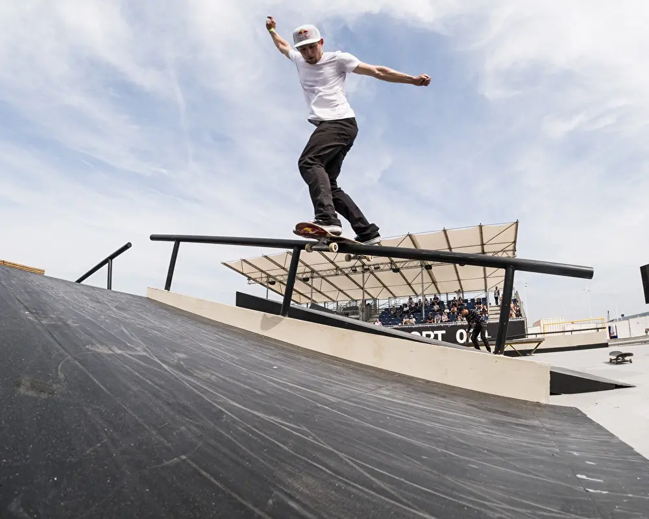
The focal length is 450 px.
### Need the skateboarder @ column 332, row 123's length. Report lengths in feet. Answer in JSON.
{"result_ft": 5.9}

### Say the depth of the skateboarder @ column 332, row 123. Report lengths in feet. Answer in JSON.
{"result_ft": 12.2}

